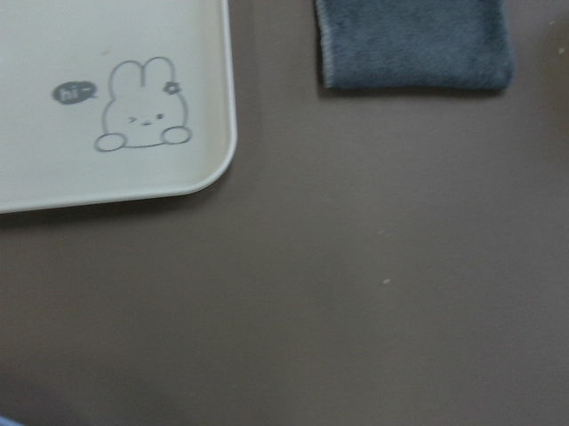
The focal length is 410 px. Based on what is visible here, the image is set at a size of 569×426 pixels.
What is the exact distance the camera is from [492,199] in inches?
10.00

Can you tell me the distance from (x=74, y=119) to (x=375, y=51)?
0.198m

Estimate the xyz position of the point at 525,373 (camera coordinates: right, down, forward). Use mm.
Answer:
(135, 91, 231)

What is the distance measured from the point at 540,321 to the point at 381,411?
10.6 centimetres

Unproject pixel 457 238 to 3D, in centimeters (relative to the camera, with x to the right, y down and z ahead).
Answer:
(10.4, 1.6, 24.9)

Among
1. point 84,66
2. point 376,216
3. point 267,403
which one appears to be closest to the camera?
point 267,403

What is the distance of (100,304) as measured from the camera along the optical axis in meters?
0.241

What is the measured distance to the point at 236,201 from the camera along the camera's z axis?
0.255 m

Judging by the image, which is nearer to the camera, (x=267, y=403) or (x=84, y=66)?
(x=267, y=403)

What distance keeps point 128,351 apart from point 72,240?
76 millimetres

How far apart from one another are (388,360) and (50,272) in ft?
0.675

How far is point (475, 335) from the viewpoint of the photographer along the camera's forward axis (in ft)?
0.774

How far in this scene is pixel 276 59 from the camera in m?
0.276

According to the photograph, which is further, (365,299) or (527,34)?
(527,34)

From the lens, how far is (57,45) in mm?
278

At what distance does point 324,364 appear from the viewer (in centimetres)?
23.3

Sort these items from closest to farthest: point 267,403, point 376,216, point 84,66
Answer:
1. point 267,403
2. point 376,216
3. point 84,66

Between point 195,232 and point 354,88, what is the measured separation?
13.9 centimetres

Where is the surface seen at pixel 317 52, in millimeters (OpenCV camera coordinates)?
(22, -107, 277)

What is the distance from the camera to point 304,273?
0.245 meters

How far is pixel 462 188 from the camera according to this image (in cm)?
25.6

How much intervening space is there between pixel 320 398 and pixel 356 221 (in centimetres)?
10.4
